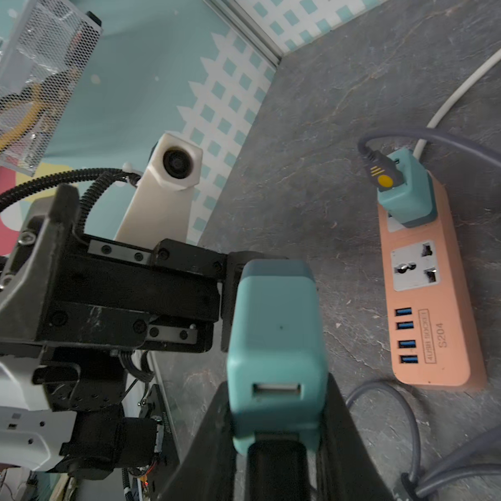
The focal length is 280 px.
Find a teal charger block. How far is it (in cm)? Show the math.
Pixel: (277, 366)
Edge pixels: (227, 359), (325, 352)
Apparent size = √((325 − 227)² + (359 − 352)²) = 98 px
Actual size ≈ 2.5 cm
Depth = focal length × actual size ÷ apparent size = 280 × 2.5 ÷ 98 = 7.1 cm
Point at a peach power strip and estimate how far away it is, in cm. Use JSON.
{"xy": [436, 353], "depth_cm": 18.5}
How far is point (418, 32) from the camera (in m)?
0.348
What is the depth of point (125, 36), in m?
0.571
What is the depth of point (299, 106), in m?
0.519
